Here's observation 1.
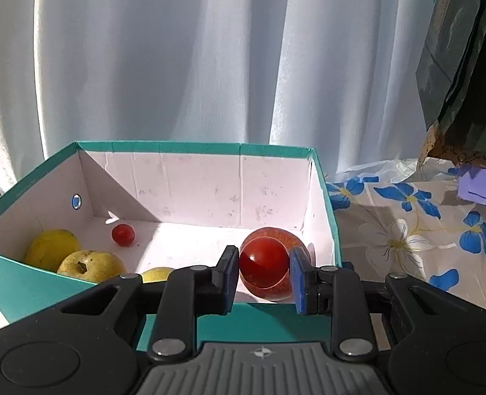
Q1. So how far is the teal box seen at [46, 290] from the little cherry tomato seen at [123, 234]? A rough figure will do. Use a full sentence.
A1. The distance of the teal box seen at [46, 290] from the little cherry tomato seen at [123, 234] is about 17 cm.

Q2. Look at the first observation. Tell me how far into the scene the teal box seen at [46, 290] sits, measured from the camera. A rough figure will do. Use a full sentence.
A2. Measured from the camera, the teal box seen at [46, 290] is 17 cm away.

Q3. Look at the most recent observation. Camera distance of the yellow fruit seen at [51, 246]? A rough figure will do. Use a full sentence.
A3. The depth at the yellow fruit seen at [51, 246] is 26 cm.

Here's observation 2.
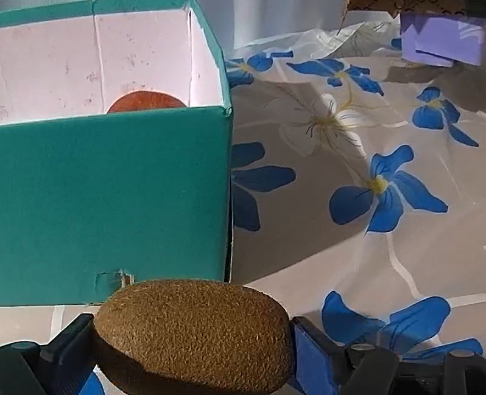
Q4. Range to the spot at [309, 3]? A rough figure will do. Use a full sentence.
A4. The image puts the spot at [309, 3] at a depth of 52 cm.

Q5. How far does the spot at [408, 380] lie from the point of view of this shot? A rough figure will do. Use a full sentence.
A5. The spot at [408, 380] lies at roughly 8 cm from the camera.

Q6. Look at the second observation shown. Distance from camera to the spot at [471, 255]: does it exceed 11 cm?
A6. Yes.

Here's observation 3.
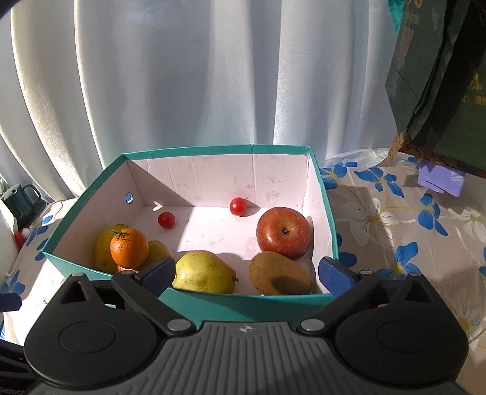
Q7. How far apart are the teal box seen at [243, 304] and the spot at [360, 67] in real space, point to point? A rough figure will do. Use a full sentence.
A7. A straight line from the teal box seen at [243, 304] to the spot at [360, 67] would be 42 cm long.

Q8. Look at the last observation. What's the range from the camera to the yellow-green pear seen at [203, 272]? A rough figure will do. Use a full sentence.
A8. Along the camera's viewing axis, the yellow-green pear seen at [203, 272] is 21 cm out.

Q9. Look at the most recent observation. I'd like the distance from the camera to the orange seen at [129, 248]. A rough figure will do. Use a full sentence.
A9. The orange seen at [129, 248] is at a depth of 19 cm.

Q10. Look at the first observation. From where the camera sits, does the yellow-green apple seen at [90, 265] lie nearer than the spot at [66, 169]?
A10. Yes.

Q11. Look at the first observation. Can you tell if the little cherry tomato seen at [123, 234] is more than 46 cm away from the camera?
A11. No.

